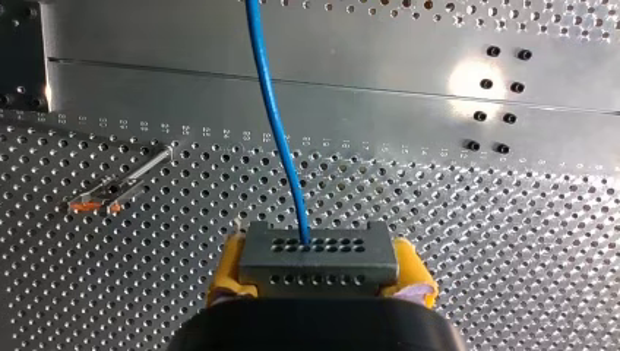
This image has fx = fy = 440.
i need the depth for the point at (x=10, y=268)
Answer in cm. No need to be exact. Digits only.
48
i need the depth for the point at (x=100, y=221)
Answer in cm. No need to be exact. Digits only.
46
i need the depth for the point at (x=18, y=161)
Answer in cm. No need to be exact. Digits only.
44
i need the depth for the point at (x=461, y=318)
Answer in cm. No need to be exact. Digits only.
50
